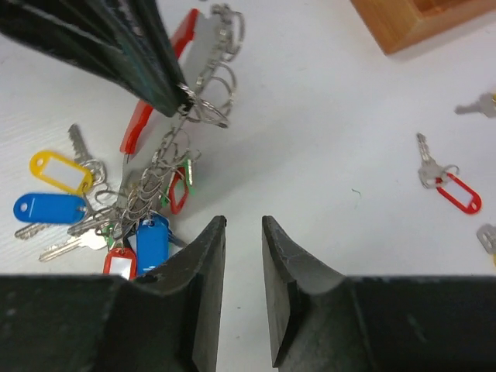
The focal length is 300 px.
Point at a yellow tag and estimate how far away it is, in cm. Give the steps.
Position in the image: (49, 166)
Endpoints: (32, 158), (91, 187)
Size in the image = √((91 − 32)² + (187 − 158)²) = 66 px
True size ≈ 4.8 cm
Depth = focal length × true size ÷ size in the image = 300 × 4.8 ÷ 66 = 21.8 cm
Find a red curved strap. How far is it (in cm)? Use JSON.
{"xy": [183, 35], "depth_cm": 17.4}
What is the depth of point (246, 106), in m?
0.260
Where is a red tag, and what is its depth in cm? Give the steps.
Position in the image: (466, 199)
Endpoints: (446, 183), (479, 210)
Size in the image = √((479 − 446)² + (210 − 183)²) = 43 px
True size ≈ 3.9 cm
Depth = focal length × true size ÷ size in the image = 300 × 3.9 ÷ 43 = 27.2 cm
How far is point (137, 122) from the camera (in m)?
0.231
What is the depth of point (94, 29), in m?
0.112
